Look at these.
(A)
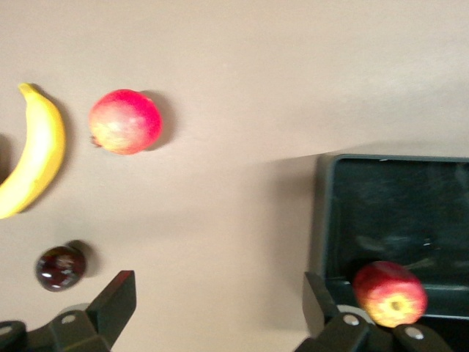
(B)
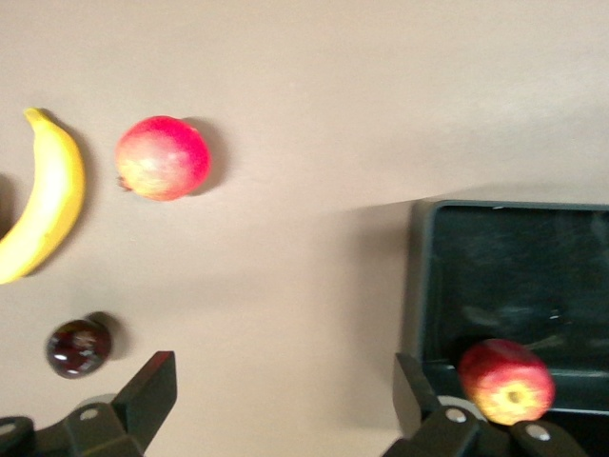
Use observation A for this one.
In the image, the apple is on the right.
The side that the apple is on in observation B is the right.
